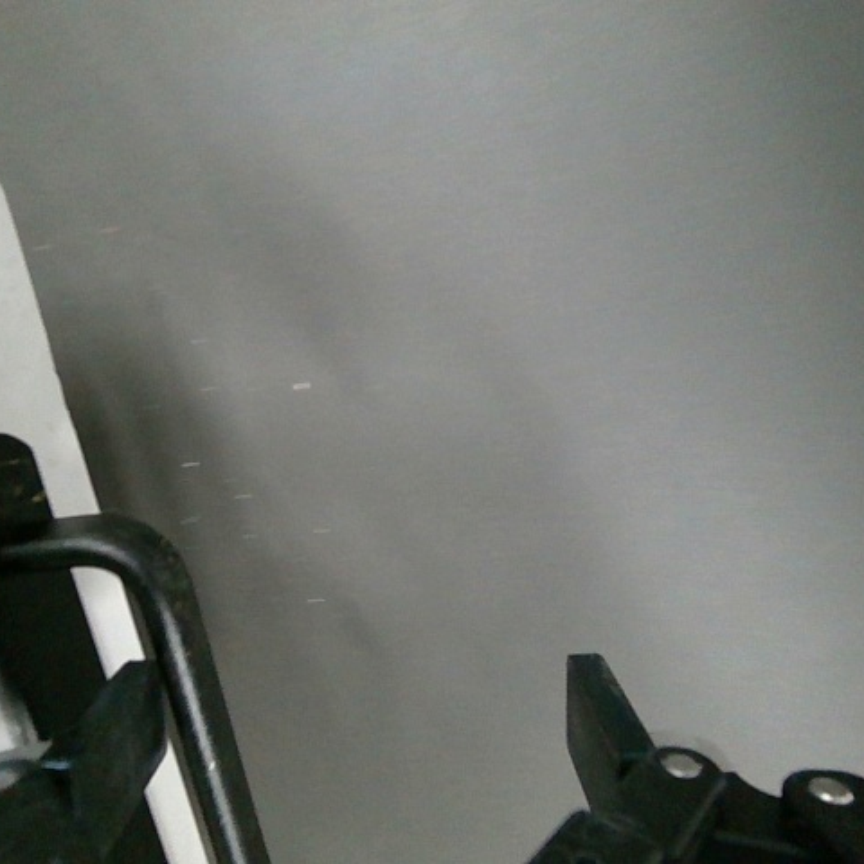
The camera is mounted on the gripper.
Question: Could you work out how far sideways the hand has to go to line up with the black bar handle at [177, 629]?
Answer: Left by 3.6 centimetres.

